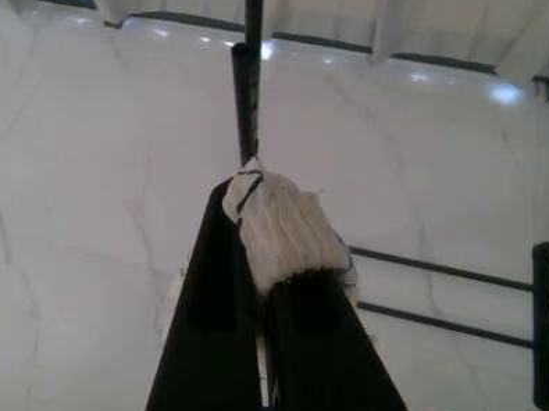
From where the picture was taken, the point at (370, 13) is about 56.9 inches away.
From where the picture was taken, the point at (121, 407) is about 40.5 inches away.
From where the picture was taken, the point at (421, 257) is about 49.2 inches away.
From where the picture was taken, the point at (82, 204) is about 49.7 inches away.
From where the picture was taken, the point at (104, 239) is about 48.0 inches away.
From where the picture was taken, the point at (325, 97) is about 57.9 inches away.
